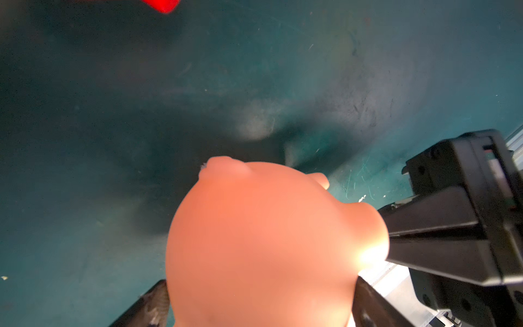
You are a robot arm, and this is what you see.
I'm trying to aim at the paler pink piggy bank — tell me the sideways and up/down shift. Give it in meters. right by 0.004, up by 0.027
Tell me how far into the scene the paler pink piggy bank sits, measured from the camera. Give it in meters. 0.075
